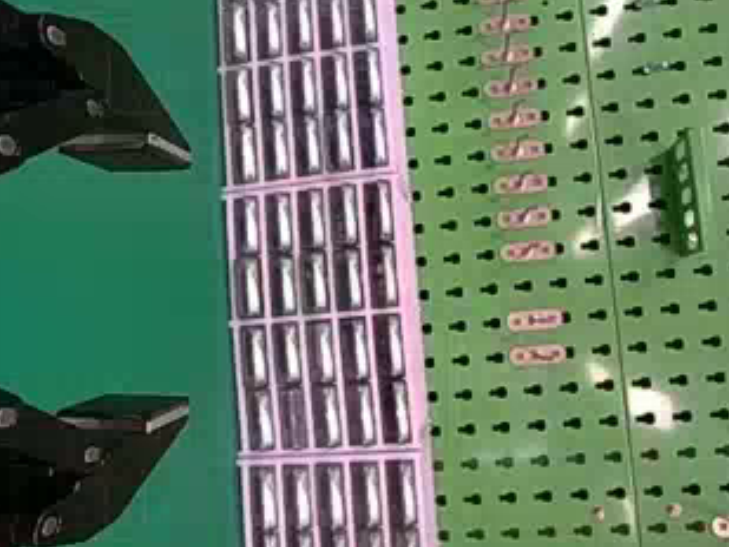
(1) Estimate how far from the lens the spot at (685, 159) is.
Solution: 64.3 centimeters.
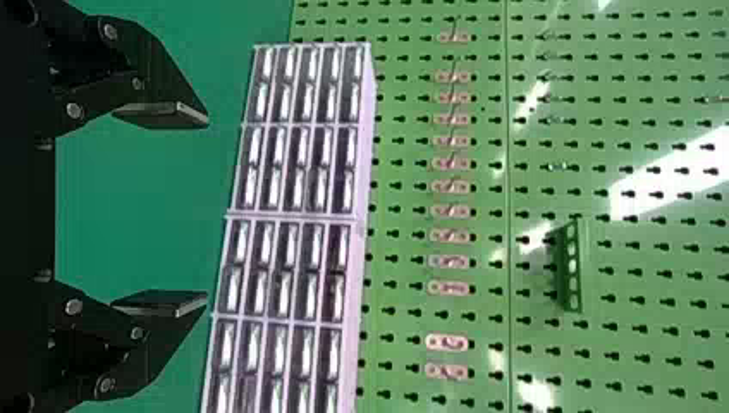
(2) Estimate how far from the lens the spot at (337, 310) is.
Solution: 57.2 centimeters.
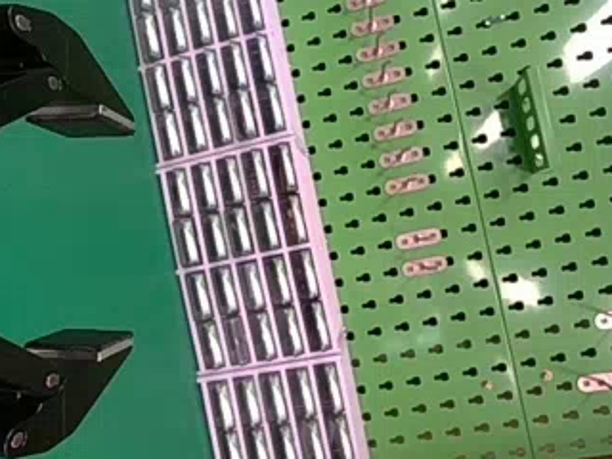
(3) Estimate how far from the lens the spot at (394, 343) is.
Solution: 74.1 centimeters.
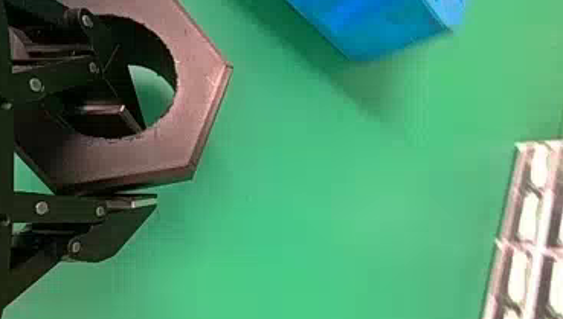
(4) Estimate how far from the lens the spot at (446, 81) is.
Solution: 40.9 centimeters.
